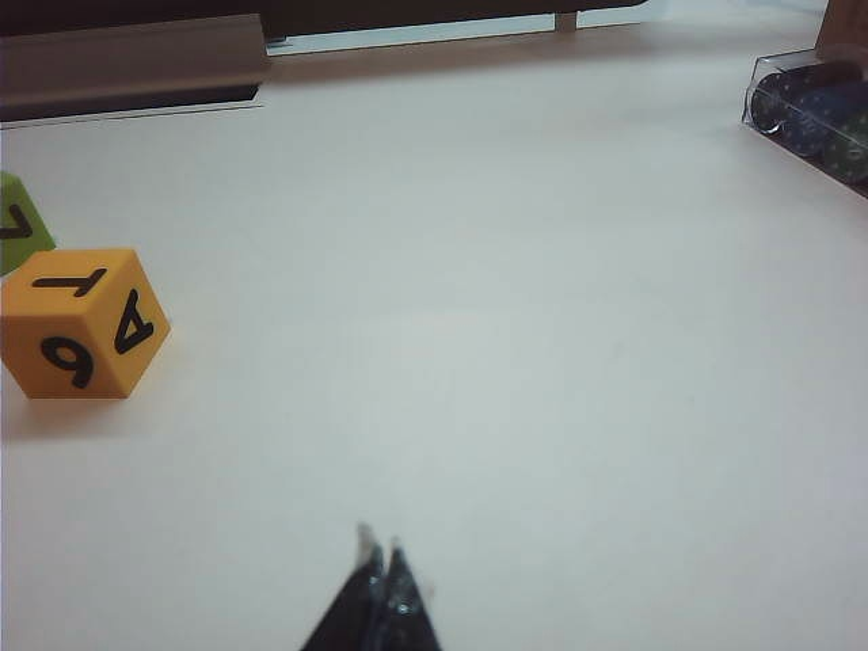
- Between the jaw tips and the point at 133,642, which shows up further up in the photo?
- The jaw tips
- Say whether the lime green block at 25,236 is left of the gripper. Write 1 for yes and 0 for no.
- 1
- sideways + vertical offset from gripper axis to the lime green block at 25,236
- 10.0 in left, 2.9 in down
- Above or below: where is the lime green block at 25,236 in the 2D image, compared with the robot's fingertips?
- Above
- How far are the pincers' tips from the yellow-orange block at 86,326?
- Roughly 8.6 in
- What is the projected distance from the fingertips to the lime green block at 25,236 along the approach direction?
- Roughly 11.3 in
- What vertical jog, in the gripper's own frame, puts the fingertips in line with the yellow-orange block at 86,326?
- 2.2 in down
